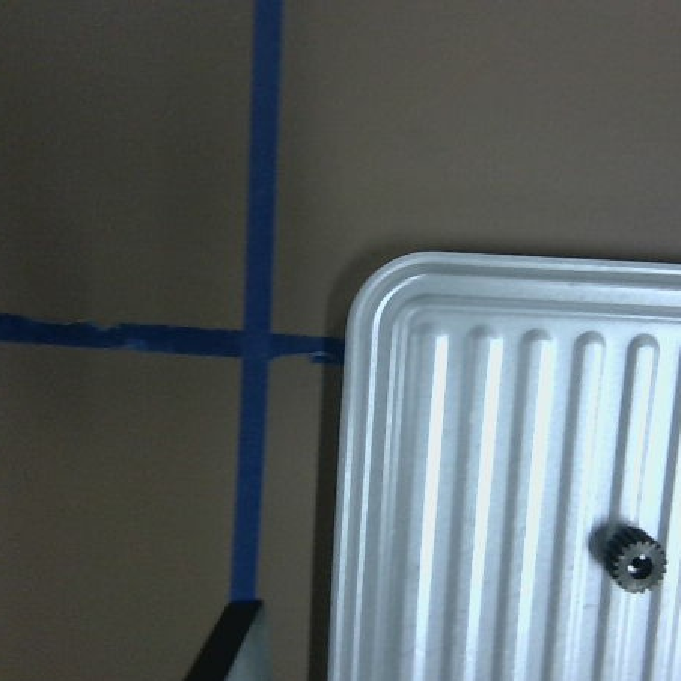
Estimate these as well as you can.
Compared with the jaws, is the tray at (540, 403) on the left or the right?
right
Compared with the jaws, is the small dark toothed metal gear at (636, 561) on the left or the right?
right
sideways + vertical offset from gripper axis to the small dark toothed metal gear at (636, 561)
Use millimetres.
69 millimetres right, then 29 millimetres down
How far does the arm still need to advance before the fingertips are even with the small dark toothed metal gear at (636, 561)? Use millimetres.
approximately 102 millimetres
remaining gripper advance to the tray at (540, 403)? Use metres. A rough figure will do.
approximately 0.11 metres
